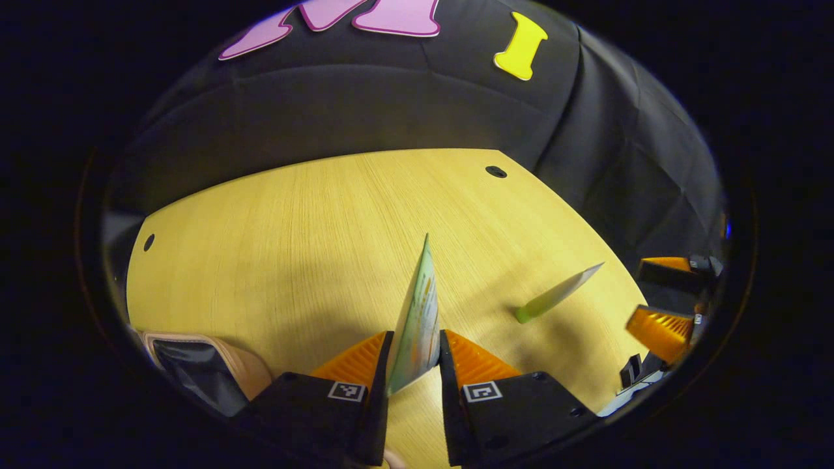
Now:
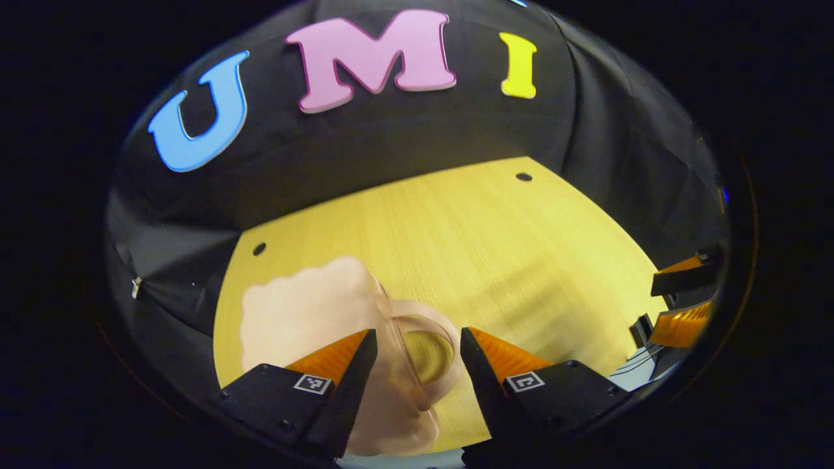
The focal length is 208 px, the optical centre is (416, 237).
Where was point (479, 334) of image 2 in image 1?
on the gripper
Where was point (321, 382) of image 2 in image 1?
on the gripper
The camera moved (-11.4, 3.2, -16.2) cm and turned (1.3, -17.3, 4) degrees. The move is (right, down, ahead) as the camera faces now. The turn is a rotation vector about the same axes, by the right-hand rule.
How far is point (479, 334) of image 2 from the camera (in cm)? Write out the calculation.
In image 1: it moves with the camera, so can't triangulate
Depth ~ 12.0 cm
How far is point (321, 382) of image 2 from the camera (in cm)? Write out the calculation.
In image 1: it moves with the camera, so can't triangulate
Depth ~ 6.0 cm
